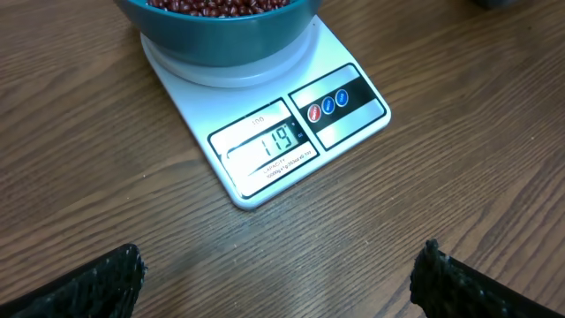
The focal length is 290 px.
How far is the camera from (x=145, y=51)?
0.23m

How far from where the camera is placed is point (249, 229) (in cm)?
21.2

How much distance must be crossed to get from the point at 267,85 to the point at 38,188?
7.36 inches

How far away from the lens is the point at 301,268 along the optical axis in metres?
0.21

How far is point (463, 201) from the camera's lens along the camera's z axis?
9.30 inches

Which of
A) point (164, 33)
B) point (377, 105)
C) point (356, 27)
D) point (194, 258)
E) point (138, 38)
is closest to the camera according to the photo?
point (164, 33)

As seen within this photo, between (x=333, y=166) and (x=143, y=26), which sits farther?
(x=333, y=166)

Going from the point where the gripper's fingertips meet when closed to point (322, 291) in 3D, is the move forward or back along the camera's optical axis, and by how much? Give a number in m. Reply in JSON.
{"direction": "forward", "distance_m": 0.106}

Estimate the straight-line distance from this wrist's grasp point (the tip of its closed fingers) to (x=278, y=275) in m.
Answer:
0.12

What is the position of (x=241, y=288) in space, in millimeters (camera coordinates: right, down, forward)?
(-29, 89, 197)

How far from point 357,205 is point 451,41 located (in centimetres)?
21.5

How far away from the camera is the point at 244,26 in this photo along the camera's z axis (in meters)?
0.15

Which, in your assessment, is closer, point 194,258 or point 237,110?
point 194,258

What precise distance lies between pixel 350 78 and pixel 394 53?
0.08 metres

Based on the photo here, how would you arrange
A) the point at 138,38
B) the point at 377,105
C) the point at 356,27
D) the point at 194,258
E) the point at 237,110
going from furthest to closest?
1. the point at 356,27
2. the point at 138,38
3. the point at 377,105
4. the point at 237,110
5. the point at 194,258

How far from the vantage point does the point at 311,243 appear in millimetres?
213

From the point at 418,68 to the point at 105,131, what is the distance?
29.0cm

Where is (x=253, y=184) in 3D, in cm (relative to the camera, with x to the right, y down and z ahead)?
(-2.2, 1.7, 20.8)

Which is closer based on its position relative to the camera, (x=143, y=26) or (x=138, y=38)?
(x=143, y=26)

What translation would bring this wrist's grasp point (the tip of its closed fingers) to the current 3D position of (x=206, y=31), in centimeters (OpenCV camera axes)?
(-4.1, -10.4, 6.0)

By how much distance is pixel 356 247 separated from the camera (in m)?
0.21

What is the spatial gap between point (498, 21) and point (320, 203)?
0.989ft

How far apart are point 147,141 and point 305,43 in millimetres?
151

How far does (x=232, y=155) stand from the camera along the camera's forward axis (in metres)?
0.21

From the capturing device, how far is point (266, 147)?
217 millimetres

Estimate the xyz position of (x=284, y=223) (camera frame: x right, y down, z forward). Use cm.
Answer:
(0.1, 4.8, 21.6)

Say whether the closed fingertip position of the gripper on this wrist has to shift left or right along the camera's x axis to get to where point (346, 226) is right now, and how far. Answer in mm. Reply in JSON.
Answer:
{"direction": "right", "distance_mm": 49}
